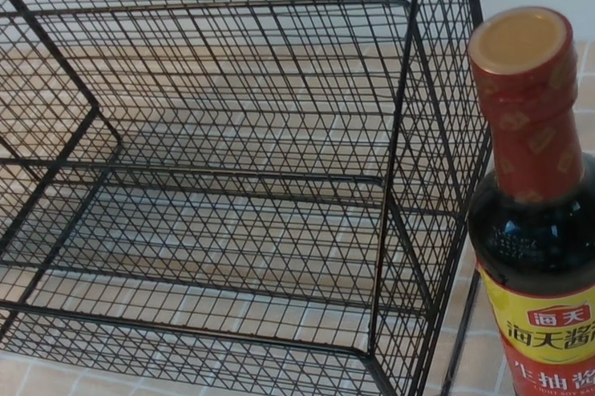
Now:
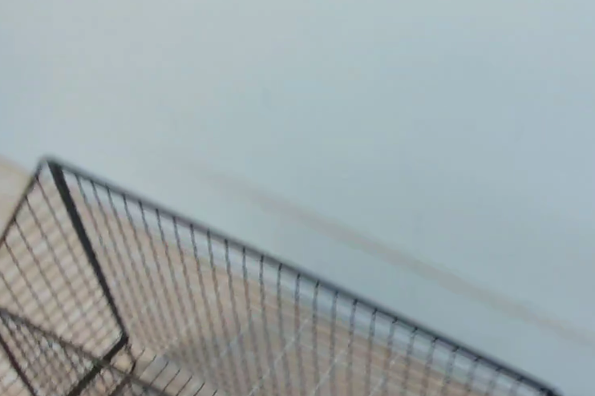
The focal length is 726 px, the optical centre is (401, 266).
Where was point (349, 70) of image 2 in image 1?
out of view
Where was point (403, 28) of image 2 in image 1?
out of view
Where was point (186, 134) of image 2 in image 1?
out of view
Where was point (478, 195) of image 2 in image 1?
out of view
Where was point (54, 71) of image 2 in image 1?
out of view
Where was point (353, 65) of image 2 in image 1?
out of view
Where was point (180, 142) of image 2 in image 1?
out of view
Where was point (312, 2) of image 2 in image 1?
out of view
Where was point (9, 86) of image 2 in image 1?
out of view
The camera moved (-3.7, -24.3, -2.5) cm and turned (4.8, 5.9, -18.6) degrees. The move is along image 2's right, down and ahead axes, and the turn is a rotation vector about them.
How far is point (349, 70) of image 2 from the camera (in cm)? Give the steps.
In image 1: out of view, so can't triangulate
Depth: about 44.1 cm
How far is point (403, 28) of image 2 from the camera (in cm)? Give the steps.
In image 1: out of view, so can't triangulate
Depth: about 39.3 cm
